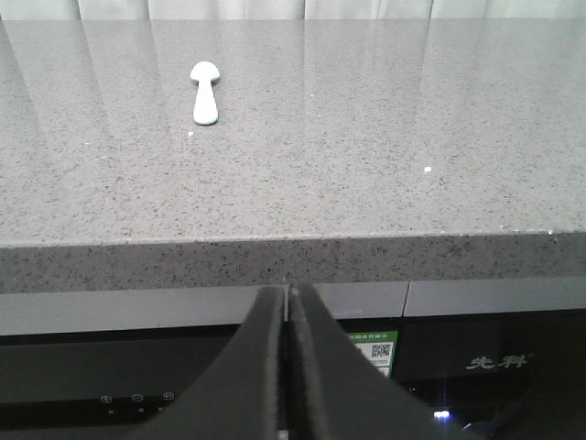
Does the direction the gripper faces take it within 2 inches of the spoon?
no
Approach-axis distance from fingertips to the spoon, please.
17 inches
